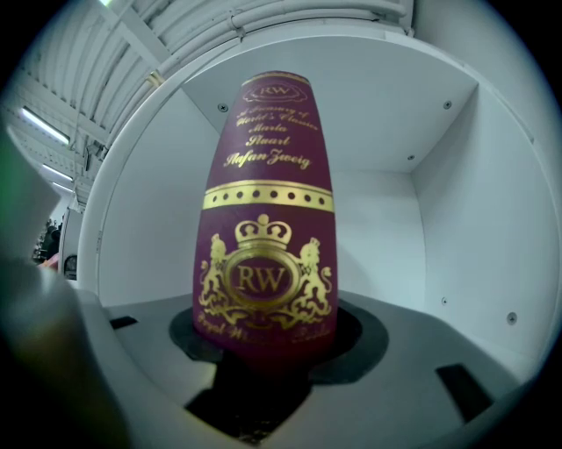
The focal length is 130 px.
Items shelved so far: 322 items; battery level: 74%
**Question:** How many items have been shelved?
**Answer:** 322 items

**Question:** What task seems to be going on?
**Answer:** A gripper seems to be putting a book into a white compartment or taking it out.

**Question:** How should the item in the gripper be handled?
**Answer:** Grip it firmly but gently, so its decorated surface isn't scratched or bent.

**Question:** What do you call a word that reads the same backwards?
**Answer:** A palindrome

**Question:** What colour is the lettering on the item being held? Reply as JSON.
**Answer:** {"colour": "gold"}

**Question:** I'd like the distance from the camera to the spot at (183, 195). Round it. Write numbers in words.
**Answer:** Thirteen centimetres

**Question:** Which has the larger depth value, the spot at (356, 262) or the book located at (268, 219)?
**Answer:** The spot at (356, 262)

